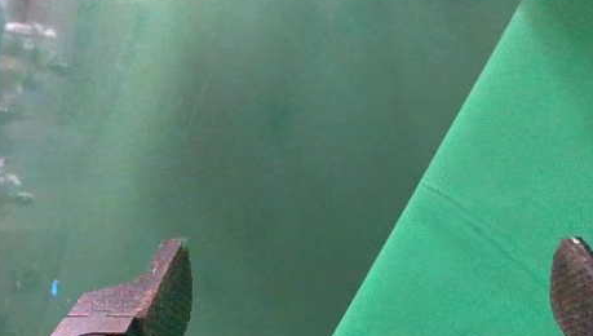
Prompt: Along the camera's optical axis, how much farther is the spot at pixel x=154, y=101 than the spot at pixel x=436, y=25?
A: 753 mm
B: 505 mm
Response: A: 753 mm

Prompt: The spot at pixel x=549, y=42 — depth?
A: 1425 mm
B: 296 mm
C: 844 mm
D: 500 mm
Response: B: 296 mm

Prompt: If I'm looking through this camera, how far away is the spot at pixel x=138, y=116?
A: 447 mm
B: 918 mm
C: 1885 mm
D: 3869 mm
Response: C: 1885 mm

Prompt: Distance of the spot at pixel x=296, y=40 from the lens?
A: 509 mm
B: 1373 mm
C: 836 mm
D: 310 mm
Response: B: 1373 mm

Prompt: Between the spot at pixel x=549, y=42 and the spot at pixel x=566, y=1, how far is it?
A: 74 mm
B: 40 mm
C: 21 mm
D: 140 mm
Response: C: 21 mm

